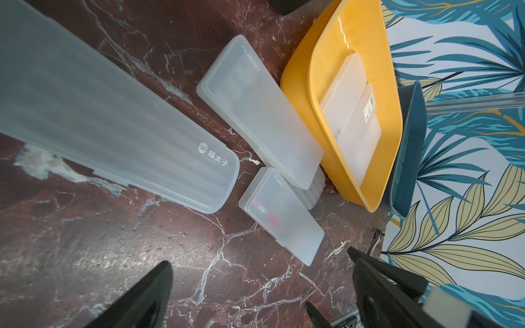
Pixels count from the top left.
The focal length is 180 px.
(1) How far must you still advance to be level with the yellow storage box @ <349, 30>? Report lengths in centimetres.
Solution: approximately 36.1cm
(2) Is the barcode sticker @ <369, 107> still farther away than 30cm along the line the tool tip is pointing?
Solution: yes
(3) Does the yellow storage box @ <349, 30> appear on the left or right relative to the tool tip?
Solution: right
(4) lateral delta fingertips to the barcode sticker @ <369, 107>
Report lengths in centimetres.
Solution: right by 24.3cm
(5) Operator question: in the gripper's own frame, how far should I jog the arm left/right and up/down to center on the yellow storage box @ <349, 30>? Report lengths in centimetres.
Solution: right by 16.8cm and up by 14.3cm
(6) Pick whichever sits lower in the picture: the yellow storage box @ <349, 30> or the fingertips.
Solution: the fingertips
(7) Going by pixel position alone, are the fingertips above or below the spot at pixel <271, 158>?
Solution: below
